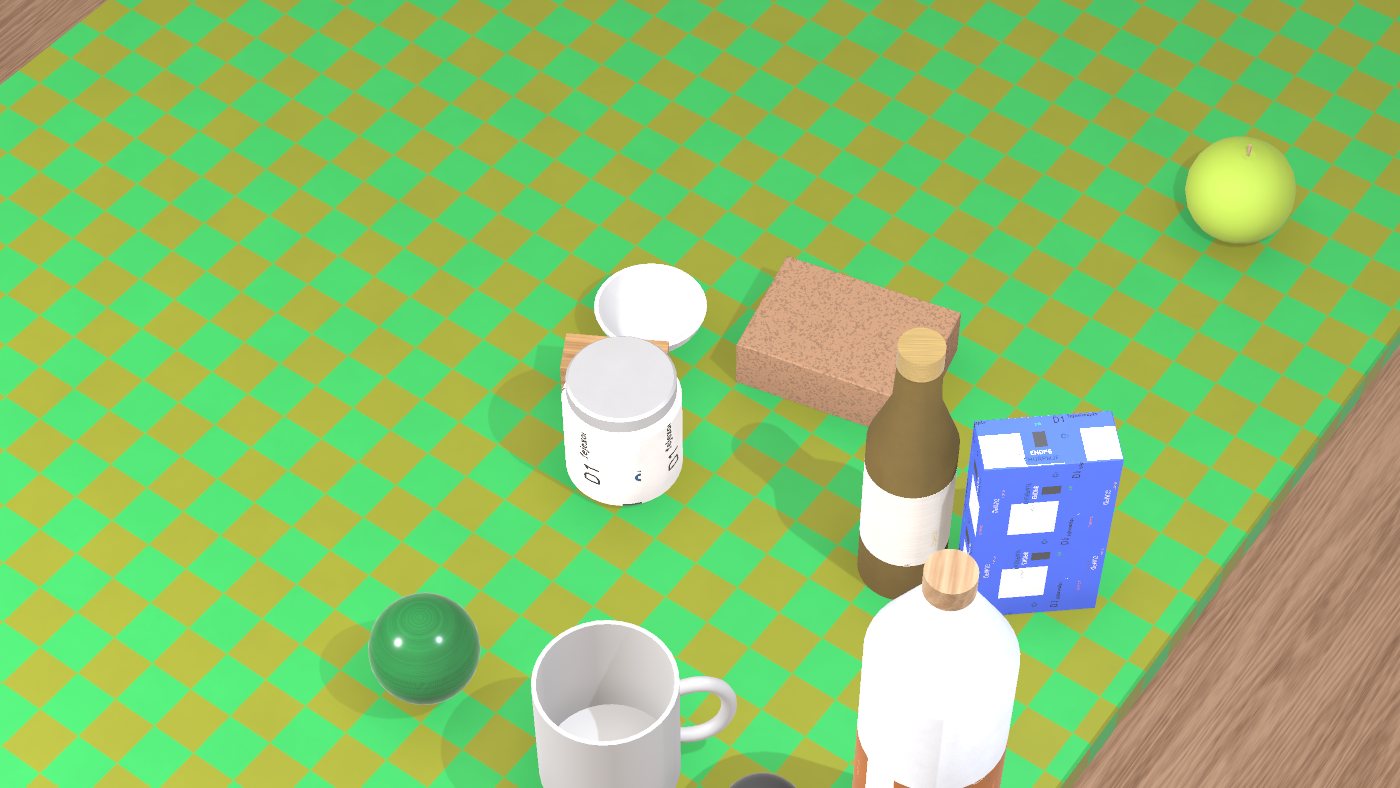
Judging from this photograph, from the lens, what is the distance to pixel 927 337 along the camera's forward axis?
1.65 m

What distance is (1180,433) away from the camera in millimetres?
1899

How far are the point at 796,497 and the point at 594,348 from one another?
17.7 cm

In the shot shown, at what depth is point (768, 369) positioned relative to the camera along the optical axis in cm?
190.2

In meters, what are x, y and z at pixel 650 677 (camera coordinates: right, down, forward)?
(-0.032, 0.181, 1.712)

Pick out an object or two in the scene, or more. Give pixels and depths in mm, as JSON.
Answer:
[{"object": "ball", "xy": [424, 648], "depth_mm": 1707}, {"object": "mug", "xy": [613, 703], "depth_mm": 1753}]

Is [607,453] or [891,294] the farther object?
[891,294]

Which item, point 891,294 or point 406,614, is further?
point 891,294

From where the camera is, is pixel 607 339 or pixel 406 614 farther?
pixel 607 339

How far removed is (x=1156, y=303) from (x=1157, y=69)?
0.25m

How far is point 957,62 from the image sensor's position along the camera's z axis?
7.005ft

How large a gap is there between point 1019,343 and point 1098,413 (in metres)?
0.26

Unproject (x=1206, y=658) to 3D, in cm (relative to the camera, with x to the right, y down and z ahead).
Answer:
(49.4, 25.8, 262.1)

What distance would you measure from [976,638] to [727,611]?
14.38 inches

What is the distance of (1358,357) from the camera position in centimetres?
194.2

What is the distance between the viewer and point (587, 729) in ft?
5.71

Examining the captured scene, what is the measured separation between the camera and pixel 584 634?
66.39 inches

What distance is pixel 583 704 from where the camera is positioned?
174.7cm
